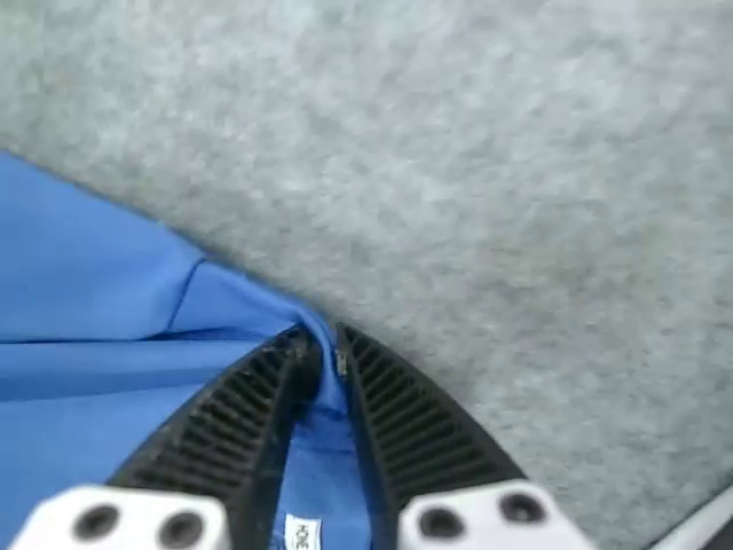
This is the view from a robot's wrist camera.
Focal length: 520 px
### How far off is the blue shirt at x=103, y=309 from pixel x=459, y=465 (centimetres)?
10.5

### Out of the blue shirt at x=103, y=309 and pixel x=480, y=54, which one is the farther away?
blue shirt at x=103, y=309

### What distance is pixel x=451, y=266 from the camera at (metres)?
0.141

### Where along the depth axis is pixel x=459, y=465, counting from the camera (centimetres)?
8.7

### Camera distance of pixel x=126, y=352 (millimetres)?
144

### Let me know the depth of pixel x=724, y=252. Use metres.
0.136

